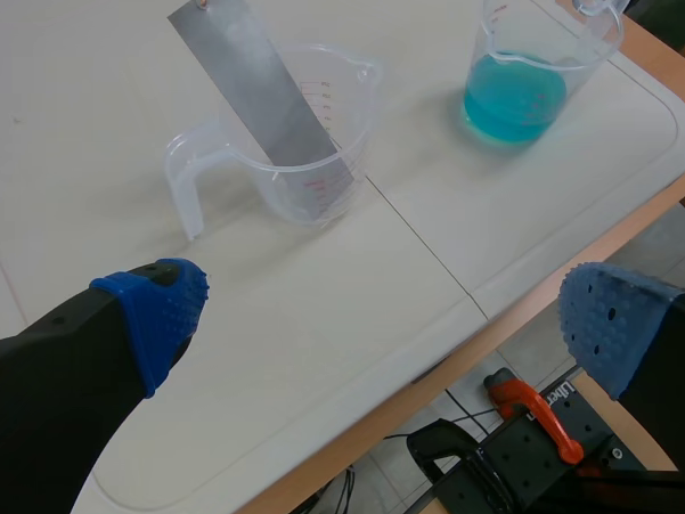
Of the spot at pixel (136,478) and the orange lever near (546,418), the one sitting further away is the orange lever near (546,418).
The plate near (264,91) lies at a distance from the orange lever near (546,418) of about 414 mm.
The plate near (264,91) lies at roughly 275 mm from the camera.
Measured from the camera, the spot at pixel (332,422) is 270 mm away.
